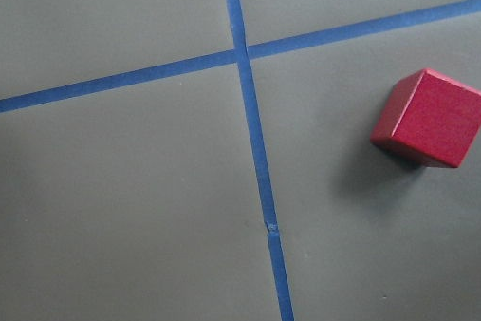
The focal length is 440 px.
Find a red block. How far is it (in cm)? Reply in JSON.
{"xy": [434, 115], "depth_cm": 27.8}
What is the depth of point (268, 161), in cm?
33.7
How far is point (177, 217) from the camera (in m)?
0.347
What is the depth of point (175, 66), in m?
0.333
